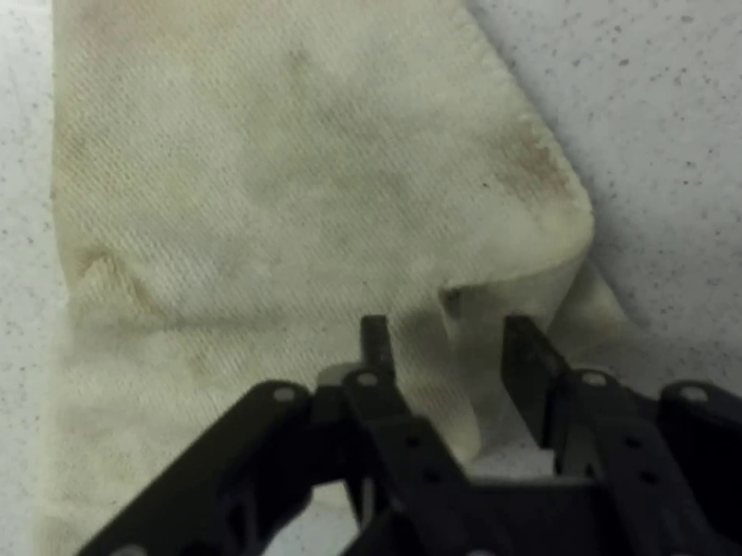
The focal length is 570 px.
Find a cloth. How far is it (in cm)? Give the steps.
Pixel: (317, 178)
Opposite edges: (65, 277), (598, 277)
Size in pixels = 598 - 65 = 533 px
Real size: about 17.9 cm
Depth = focal length * real size / size in pixels = 570 * 17.9 / 533 = 19.1 cm
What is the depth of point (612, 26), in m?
0.162
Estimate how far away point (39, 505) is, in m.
0.229
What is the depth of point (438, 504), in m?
0.081
